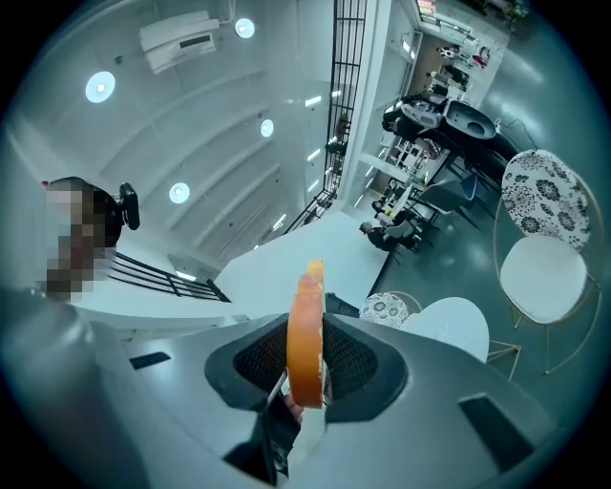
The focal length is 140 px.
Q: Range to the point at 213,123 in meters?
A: 2.93
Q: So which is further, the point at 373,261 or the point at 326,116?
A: point at 326,116
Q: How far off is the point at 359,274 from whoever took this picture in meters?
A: 3.32
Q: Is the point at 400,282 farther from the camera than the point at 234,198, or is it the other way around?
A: point at 234,198
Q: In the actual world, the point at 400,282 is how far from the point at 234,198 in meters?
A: 5.78
